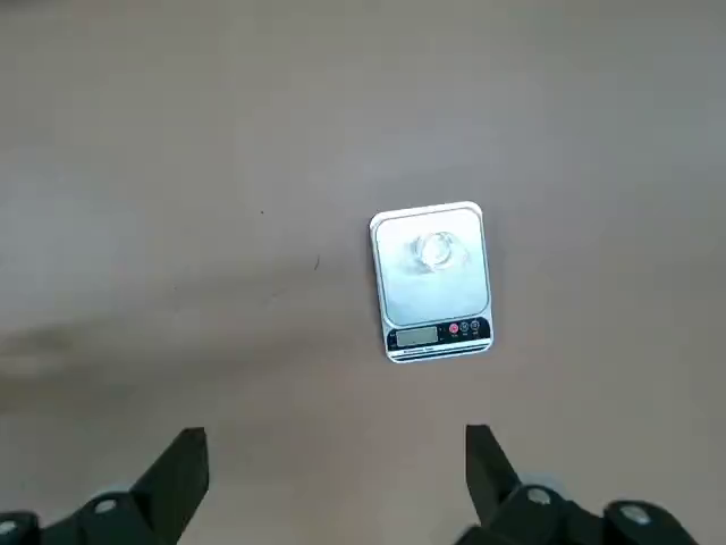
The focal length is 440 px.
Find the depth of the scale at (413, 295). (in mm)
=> 572 mm
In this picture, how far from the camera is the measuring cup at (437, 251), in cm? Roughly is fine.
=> 56 cm
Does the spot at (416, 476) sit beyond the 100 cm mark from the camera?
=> no
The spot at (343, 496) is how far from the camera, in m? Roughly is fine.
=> 0.63 m
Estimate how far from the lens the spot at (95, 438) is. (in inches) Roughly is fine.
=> 24 in
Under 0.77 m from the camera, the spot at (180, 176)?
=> yes
